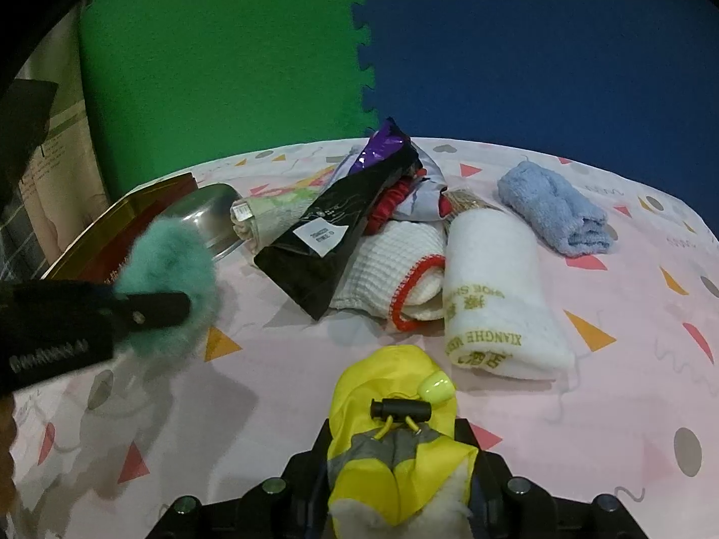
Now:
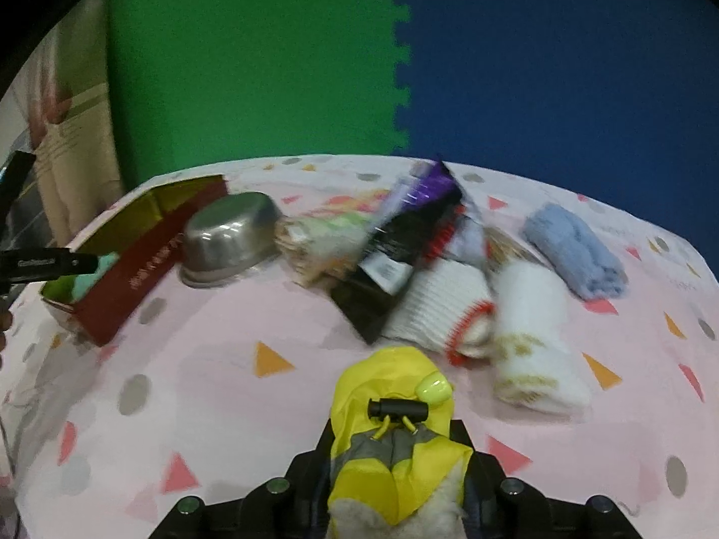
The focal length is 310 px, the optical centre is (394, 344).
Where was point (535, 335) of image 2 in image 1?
[494, 287]
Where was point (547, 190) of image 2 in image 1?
[527, 155]
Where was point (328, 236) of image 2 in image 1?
[273, 212]
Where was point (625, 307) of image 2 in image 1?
[614, 262]
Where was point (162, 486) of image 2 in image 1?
[118, 477]
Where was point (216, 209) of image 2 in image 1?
[181, 204]
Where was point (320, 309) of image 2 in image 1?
[272, 288]
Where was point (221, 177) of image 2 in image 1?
[191, 175]
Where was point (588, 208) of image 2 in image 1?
[570, 169]
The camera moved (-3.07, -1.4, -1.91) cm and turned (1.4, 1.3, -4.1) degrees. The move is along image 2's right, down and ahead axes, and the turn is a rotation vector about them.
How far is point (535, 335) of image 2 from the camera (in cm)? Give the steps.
Same point in image 1: (494, 287)
Lens distortion: too large to triangulate
Estimated depth: about 14.4 cm
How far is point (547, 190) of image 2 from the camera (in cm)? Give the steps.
Same point in image 1: (527, 155)
Lens distortion: too large to triangulate
Estimated depth: about 36.7 cm
